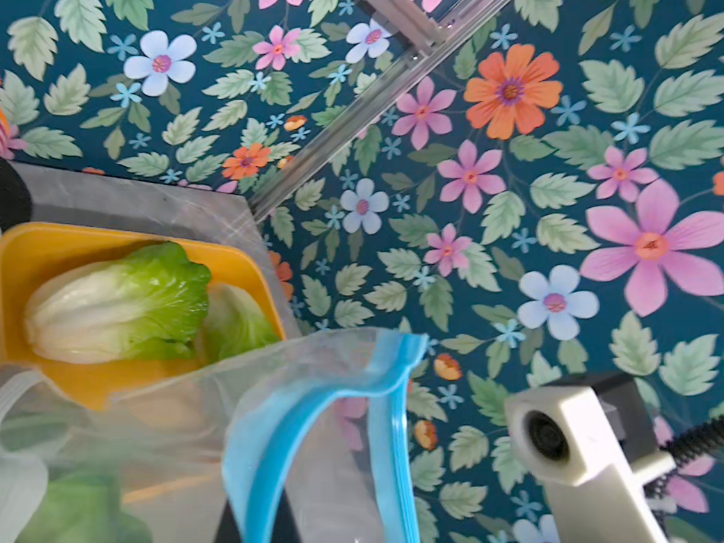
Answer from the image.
depth from camera for the surface at (x=596, y=39)
Answer in cm. Round it.
64
Verify: the surface at (x=720, y=333) has smaller depth from the camera than the surface at (x=376, y=67). Yes or no?
Yes
Camera-to-surface at (x=679, y=62) range in cm? Round it.
61
Which is closer to where the photo was taken from, the surface at (x=608, y=268) or the surface at (x=205, y=190)?
surface at (x=608, y=268)
Give the 3D distance separating the surface at (x=480, y=83) and the surface at (x=679, y=62). Answer in cm. Round it.
22
Can you tell how far the surface at (x=480, y=83) is from the camera in cm? Round it.
71
